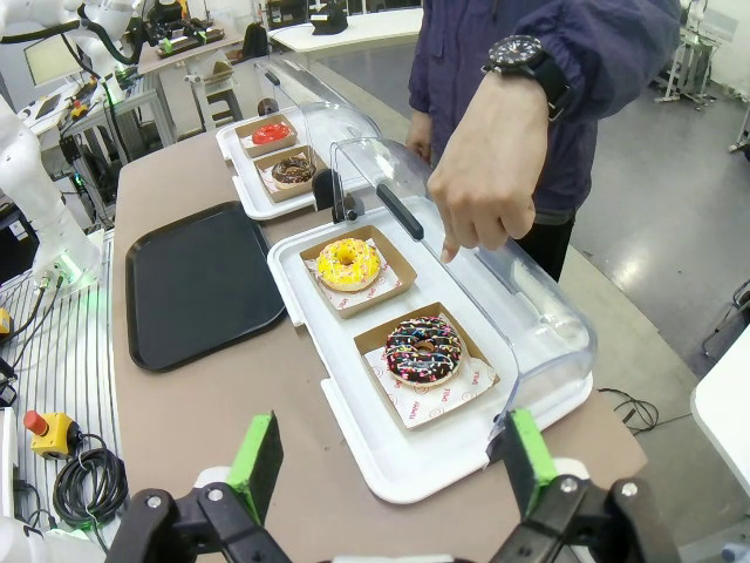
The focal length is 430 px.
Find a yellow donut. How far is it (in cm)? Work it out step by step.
Location: (347, 263)
Endpoints: (316, 265), (380, 265)
Size in pixels = 380 - 316 = 64 px
True size ≈ 9.4 cm
Depth = focal length * true size / size in pixels = 430 * 9.4 / 64 = 63.2 cm
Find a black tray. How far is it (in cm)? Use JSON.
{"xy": [202, 292], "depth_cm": 68.9}
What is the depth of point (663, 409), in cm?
122.0
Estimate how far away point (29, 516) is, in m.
0.525
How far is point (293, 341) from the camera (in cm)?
57.9
